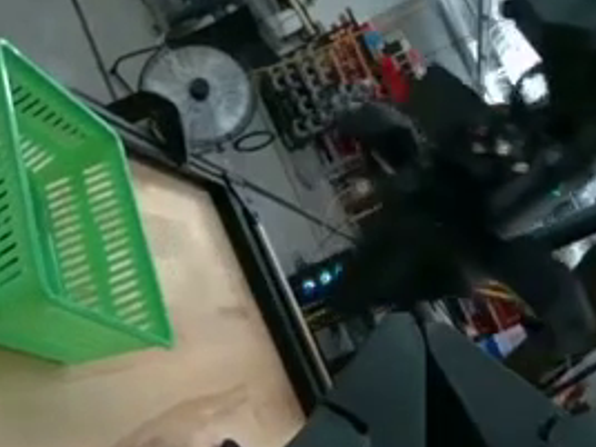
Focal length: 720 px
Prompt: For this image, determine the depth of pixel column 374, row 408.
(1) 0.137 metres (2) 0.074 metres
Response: (2)

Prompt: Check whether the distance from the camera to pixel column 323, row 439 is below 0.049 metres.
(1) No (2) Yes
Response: (1)

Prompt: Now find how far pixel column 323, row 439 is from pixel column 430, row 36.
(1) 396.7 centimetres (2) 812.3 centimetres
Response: (1)

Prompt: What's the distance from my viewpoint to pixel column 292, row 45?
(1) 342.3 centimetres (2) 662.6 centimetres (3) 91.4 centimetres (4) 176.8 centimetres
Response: (1)

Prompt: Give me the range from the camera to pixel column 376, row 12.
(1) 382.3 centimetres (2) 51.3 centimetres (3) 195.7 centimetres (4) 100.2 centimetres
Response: (1)

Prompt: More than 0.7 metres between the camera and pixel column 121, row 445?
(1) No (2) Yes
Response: (1)

